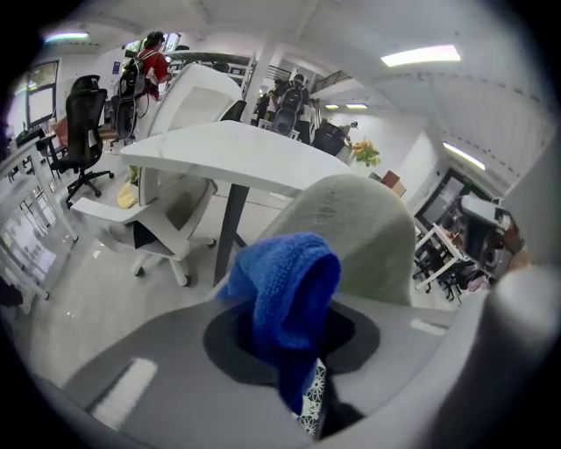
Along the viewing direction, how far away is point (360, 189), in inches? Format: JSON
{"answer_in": 6.1}
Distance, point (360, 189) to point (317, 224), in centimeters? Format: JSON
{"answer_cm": 7.4}
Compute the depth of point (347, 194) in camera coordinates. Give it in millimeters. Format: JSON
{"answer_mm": 155}
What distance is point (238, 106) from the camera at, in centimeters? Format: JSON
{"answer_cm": 151.5}
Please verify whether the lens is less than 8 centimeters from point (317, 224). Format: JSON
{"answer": false}
